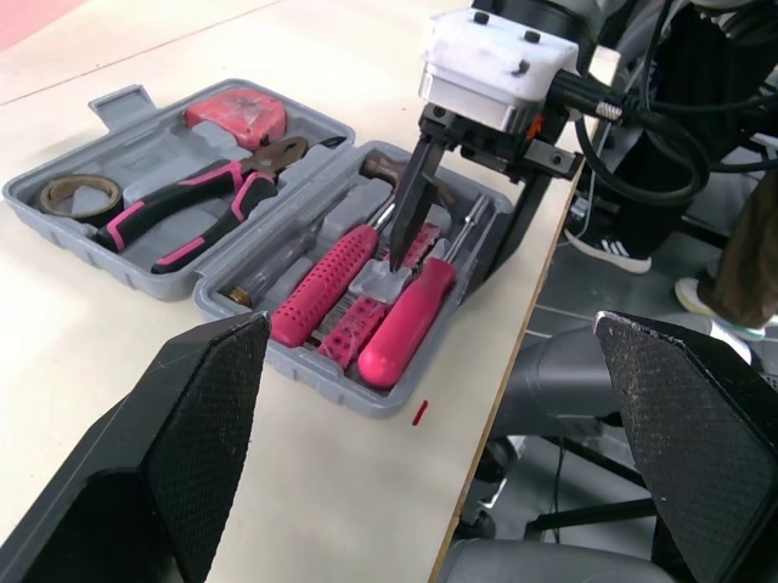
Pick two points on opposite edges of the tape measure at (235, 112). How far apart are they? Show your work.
Physical size: about 6.3 cm
Opposite edges: (202, 99), (284, 132)
Apparent size = sqrt((284 - 202)^2 + (132 - 99)^2) = 88 px
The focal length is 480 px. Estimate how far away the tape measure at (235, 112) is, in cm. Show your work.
Depth = focal length * physical size / apparent size = 480 * 6.3 / 88 = 34.4 cm
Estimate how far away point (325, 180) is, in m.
0.315
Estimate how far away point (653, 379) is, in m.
0.081
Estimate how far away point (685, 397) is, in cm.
7.2
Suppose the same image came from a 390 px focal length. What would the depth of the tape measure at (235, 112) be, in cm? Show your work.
Depth = focal length * physical size / apparent size = 390 * 6.3 / 88 = 27.9 cm
